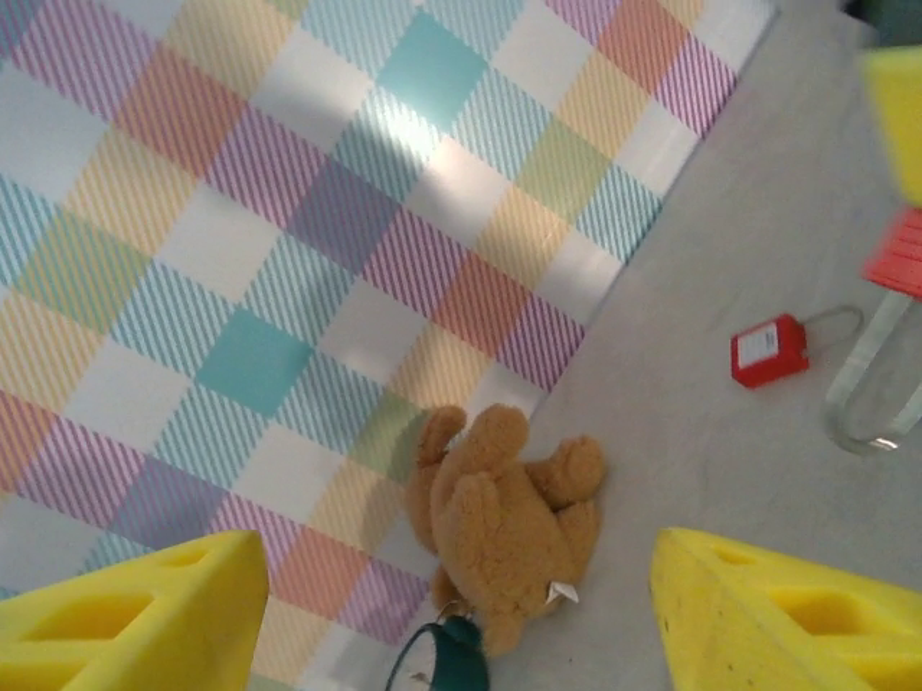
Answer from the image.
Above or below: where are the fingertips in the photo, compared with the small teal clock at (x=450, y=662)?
above

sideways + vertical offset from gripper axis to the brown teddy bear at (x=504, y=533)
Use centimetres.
3.9 right and 24.3 down

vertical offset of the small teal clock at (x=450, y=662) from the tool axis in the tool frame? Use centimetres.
37.3 down

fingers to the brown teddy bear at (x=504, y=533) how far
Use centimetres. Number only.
35.6

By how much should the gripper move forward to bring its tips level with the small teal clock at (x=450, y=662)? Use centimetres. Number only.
24.0

